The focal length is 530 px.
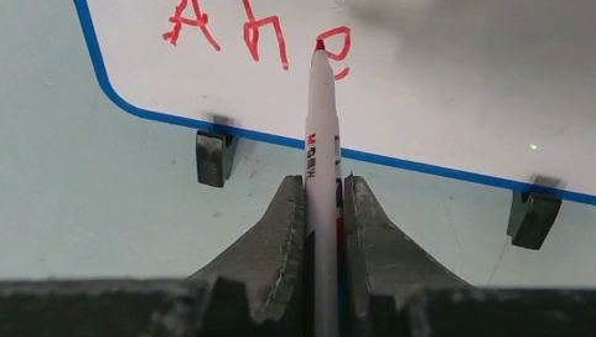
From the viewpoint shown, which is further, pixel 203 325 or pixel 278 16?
pixel 278 16

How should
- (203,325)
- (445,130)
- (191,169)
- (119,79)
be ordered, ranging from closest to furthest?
(203,325) → (445,130) → (119,79) → (191,169)

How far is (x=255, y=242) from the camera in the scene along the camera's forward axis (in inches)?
3.82

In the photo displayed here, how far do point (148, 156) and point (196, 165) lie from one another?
0.026 m

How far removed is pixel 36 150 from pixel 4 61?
5.2cm

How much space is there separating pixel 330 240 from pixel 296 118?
0.145 m

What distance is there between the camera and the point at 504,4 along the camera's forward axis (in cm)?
17.4

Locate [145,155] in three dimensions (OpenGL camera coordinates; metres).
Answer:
(-0.077, 0.007, -0.277)

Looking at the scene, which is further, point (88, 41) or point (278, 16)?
point (88, 41)

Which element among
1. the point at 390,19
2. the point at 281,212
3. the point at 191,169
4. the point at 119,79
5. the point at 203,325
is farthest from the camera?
the point at 191,169

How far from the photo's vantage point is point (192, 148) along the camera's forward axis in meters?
0.273

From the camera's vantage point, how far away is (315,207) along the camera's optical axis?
0.379ft

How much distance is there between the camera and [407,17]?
7.38 inches

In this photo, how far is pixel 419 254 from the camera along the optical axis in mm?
92

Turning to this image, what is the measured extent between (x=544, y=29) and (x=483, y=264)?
0.123 metres

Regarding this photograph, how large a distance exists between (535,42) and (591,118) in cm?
4.3

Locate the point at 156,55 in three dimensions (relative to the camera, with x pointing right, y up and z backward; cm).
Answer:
(-6.1, 4.9, -23.1)

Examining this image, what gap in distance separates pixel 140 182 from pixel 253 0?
0.123 metres

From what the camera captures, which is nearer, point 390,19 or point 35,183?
point 390,19

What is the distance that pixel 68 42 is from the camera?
11.21 inches

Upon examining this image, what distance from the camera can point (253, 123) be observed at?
24.8cm

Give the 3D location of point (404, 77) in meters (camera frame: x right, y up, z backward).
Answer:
(0.043, 0.036, -0.208)

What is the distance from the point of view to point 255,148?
0.266 metres
